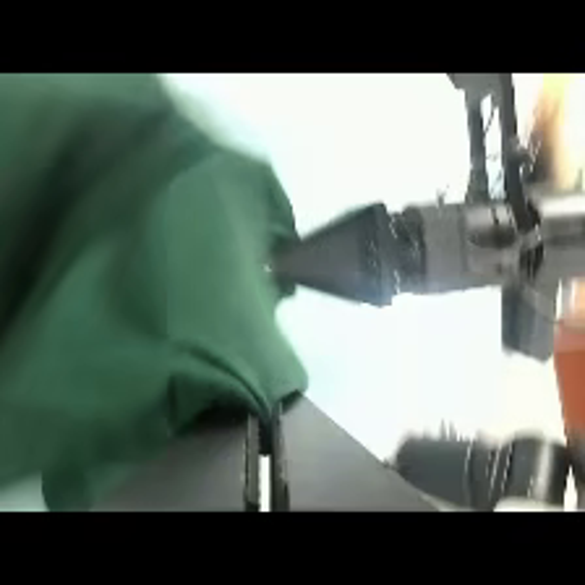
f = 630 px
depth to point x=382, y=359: 0.622m
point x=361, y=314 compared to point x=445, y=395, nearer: point x=361, y=314
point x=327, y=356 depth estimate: 0.541m
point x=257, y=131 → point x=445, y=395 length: 0.425m
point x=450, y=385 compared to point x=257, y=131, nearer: point x=257, y=131
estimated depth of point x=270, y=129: 0.486m
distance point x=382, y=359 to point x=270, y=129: 0.259m
